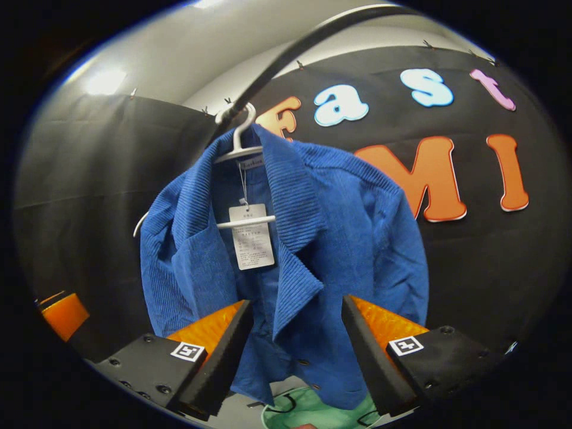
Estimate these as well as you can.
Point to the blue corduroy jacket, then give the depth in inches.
(350,238), 7.3in
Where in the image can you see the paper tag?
(251,238)
